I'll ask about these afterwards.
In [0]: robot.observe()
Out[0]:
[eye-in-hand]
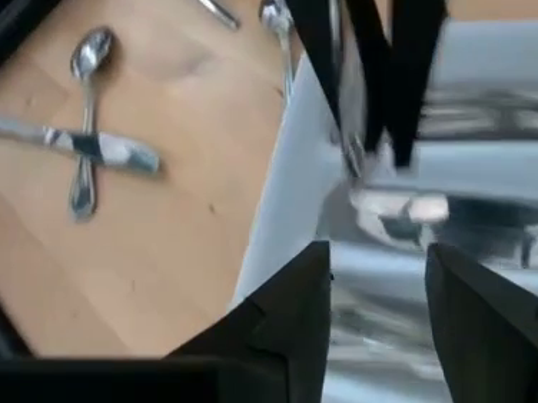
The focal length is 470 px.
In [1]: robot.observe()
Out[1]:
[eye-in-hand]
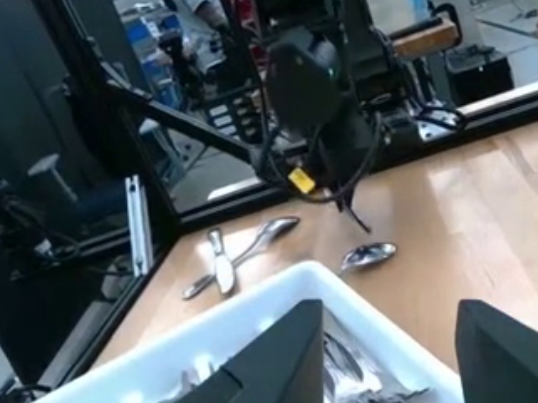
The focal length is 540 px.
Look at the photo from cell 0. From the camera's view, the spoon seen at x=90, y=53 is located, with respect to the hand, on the left.
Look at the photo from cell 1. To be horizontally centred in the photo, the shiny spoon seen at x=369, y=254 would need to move left.
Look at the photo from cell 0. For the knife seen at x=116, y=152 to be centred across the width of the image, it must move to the right.
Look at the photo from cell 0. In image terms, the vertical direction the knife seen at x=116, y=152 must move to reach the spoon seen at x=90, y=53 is up.
